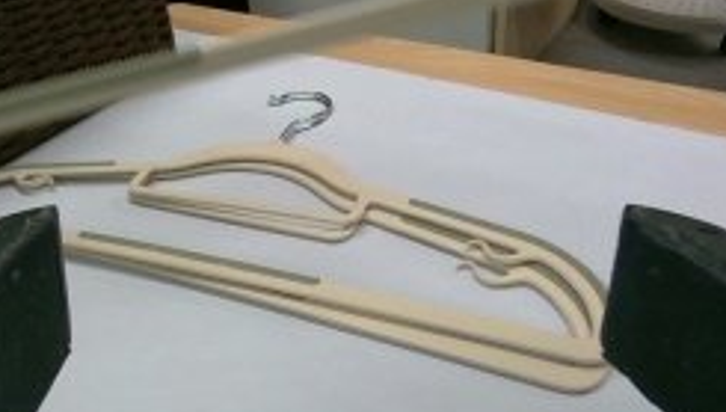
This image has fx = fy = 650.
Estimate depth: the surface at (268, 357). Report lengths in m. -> 0.295
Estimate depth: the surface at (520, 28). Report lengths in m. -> 1.669
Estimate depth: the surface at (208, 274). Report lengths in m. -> 0.330
